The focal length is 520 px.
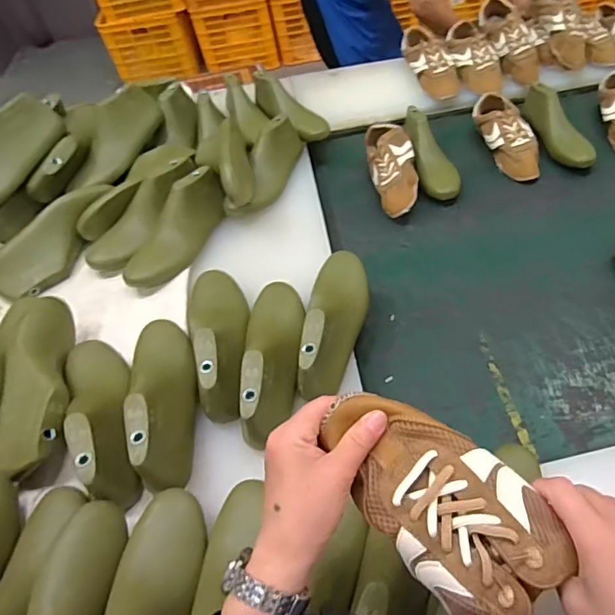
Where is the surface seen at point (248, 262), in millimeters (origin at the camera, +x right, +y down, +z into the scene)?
(-93, -76, 892)

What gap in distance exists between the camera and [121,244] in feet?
3.123

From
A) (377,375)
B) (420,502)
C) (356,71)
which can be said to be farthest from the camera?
(356,71)

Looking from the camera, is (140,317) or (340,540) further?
(140,317)

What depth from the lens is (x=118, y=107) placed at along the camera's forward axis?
1.028 meters

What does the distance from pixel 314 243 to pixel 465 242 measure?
0.275 metres

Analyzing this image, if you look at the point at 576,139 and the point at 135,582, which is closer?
the point at 135,582

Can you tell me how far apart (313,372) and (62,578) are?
0.316m

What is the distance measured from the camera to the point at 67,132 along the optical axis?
3.370ft

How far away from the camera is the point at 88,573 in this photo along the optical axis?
55.0 cm

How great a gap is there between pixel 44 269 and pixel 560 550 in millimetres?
896

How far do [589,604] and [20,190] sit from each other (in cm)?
105.1

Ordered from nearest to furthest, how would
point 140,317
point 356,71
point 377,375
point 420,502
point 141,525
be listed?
1. point 420,502
2. point 141,525
3. point 377,375
4. point 140,317
5. point 356,71

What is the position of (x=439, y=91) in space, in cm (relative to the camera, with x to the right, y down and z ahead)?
(30.5, -49.6, 114.8)

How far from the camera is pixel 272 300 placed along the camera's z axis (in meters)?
0.777

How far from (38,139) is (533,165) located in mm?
914

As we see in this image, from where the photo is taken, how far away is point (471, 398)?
709mm

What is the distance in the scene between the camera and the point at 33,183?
0.967 m

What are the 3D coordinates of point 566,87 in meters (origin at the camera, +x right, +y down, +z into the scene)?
(0.613, -0.522, 1.137)

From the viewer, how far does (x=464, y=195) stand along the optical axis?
989mm

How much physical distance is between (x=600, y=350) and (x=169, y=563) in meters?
0.617

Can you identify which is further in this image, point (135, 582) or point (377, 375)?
point (377, 375)

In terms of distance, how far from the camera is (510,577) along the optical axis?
29.4 centimetres
